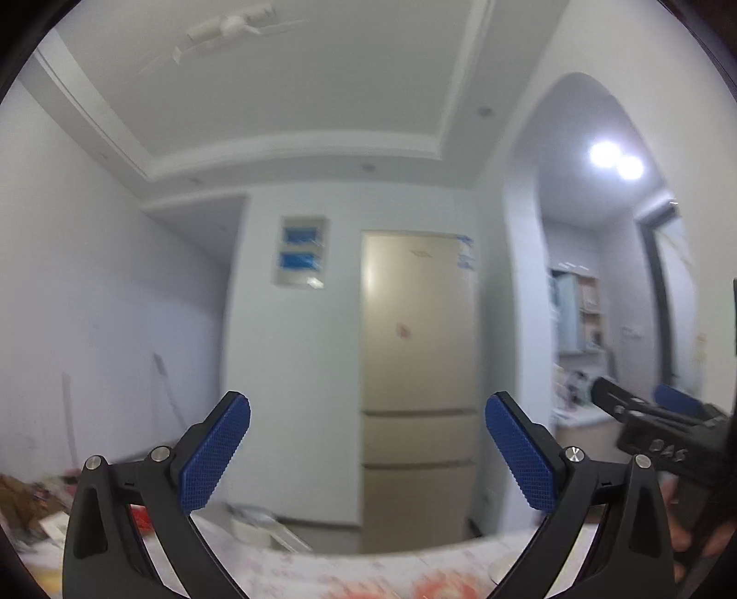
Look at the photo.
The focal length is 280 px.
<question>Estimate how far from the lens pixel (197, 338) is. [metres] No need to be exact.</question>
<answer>approx. 3.1 m</answer>
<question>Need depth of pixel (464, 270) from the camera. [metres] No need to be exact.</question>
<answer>approx. 1.3 m</answer>
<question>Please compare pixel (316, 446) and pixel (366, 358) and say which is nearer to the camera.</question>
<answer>pixel (366, 358)</answer>
